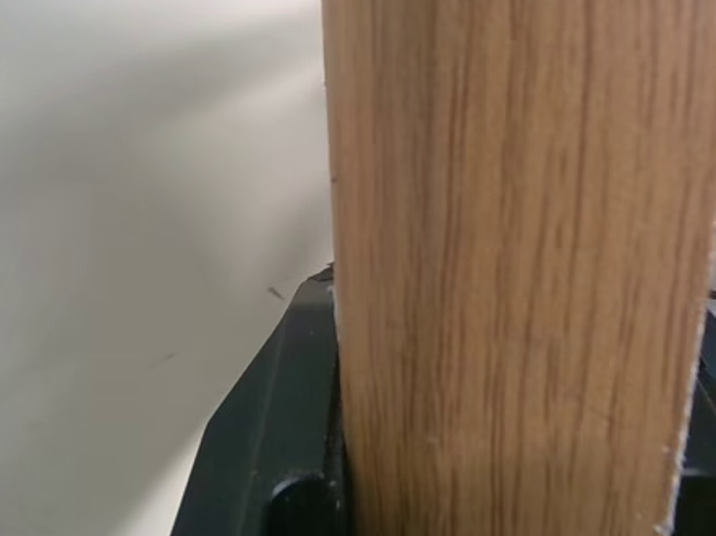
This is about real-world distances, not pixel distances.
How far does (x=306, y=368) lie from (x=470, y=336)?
0.073 feet

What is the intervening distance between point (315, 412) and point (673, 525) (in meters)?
0.04

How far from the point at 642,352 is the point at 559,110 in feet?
0.07

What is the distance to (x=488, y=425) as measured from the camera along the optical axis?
58 mm

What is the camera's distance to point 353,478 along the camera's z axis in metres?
0.06

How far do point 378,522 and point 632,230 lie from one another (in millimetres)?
37

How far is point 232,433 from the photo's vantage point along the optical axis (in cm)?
6.5

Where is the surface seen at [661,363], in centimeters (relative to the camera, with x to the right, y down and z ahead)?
(2.7, 0.9, 5.6)

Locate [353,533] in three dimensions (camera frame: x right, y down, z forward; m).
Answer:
(0.000, 0.026, 0.066)

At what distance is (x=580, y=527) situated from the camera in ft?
0.20

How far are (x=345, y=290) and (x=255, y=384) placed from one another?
18mm

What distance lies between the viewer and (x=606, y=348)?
0.184 feet

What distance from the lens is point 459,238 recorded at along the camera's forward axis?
0.180ft

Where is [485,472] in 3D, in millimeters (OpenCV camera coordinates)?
(12, 19, 59)

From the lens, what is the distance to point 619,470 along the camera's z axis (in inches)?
2.30

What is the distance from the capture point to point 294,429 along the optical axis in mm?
65

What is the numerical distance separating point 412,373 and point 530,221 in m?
0.02

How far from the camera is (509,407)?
0.06 metres
